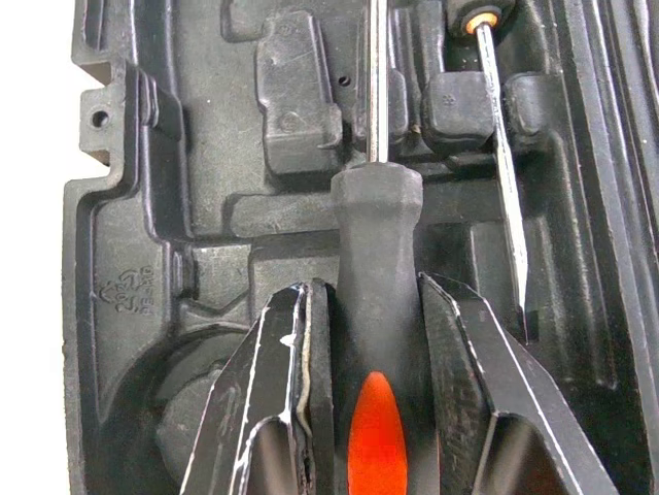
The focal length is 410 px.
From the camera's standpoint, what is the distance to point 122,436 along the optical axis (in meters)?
0.10

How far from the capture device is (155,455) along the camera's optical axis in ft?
0.36

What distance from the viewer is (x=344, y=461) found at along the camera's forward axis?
0.241ft

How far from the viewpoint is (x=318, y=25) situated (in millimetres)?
121

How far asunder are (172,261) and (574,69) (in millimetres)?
117

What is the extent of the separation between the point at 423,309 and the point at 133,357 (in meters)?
0.07

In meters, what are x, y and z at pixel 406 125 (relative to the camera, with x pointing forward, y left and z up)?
(0.109, -0.022, 0.033)

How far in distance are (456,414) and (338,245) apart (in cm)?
5.7

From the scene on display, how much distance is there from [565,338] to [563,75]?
0.229 feet

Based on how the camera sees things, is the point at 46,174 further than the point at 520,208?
Yes

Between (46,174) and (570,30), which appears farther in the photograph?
(46,174)

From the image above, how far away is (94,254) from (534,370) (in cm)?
10.5

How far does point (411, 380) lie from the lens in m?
0.08

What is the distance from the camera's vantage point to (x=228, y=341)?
0.11 metres

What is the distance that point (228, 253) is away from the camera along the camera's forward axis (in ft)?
0.38

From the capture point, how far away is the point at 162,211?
0.373 ft

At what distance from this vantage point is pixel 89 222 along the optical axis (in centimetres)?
10.7

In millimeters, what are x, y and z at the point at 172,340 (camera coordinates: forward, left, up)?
(108, 41, -24)

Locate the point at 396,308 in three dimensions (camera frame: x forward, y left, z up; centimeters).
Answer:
(8.0, -1.4, -1.2)

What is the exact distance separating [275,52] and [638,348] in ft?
0.40
